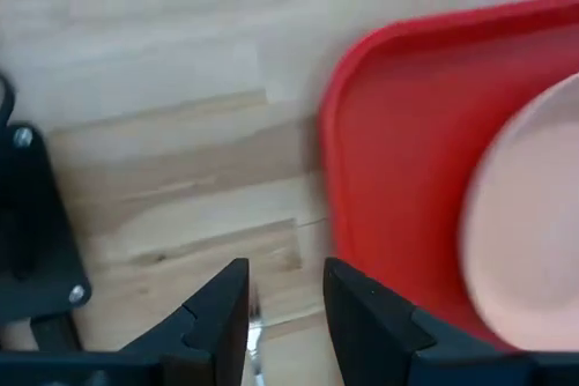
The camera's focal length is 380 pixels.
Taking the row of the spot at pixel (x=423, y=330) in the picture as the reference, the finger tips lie above it.
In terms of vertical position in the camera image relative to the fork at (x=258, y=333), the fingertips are further up.
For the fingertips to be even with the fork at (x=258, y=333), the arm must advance 16.6 centimetres.
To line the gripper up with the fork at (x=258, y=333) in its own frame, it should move 1.0 centimetres to the left and 15.0 centimetres down.
